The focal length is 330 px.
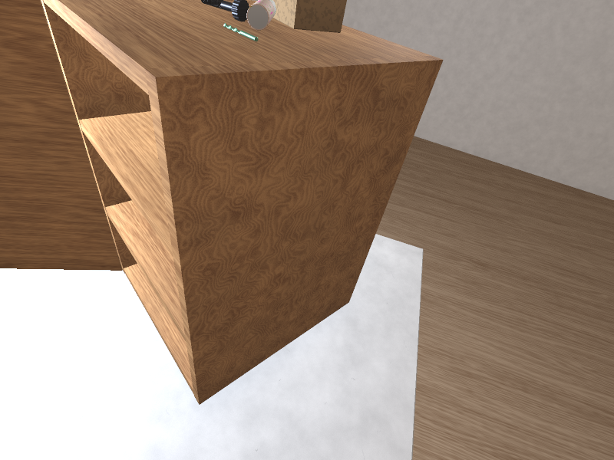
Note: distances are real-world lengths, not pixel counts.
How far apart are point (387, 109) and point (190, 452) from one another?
0.457m

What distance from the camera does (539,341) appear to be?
146.9 centimetres

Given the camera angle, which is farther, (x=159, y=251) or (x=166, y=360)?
(x=166, y=360)

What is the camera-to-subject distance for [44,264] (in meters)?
0.549

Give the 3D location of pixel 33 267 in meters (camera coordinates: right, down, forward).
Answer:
(-0.464, 0.064, 0.552)

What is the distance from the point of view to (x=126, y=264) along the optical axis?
1.865ft

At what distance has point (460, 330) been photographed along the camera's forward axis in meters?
1.445

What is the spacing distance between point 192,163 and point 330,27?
25.5 centimetres

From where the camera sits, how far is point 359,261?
0.524 m

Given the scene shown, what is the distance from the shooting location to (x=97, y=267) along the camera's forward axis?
56.9 cm

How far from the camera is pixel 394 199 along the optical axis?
2196 millimetres

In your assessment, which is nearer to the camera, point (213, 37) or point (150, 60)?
point (150, 60)

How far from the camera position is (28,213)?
48.2 centimetres

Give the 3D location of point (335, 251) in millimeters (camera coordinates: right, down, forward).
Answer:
(39, 30, 443)

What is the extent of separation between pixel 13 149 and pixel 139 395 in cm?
36.0

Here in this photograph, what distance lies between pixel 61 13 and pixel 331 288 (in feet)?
1.439

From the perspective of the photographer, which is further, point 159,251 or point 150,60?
point 159,251
